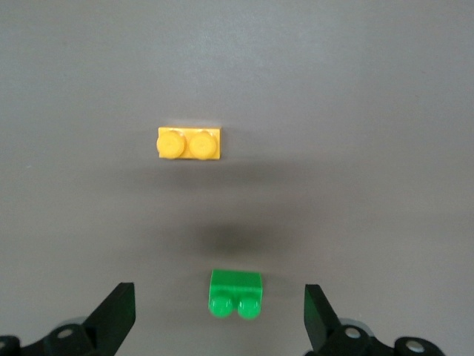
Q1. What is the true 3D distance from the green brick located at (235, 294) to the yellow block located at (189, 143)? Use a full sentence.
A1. From the green brick located at (235, 294) to the yellow block located at (189, 143) it is 181 millimetres.

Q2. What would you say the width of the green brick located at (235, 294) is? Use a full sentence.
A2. The breadth of the green brick located at (235, 294) is about 63 millimetres.

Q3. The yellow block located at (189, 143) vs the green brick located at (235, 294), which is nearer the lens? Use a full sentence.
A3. Of the yellow block located at (189, 143) and the green brick located at (235, 294), the one in front from the camera's view is the yellow block.

